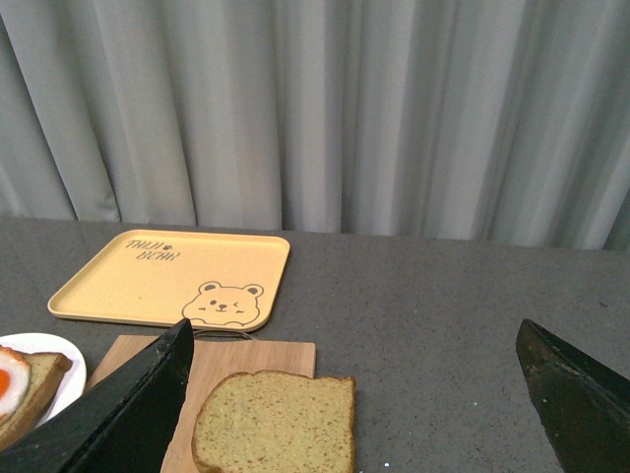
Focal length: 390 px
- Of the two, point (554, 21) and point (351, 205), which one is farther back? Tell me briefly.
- That's point (351, 205).
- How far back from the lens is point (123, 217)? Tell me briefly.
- Looks like 77.0cm.
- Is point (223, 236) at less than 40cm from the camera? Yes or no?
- No
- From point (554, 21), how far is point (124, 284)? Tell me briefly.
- roughly 73.6cm
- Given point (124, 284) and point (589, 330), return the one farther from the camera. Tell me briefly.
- Point (124, 284) is the more distant one.
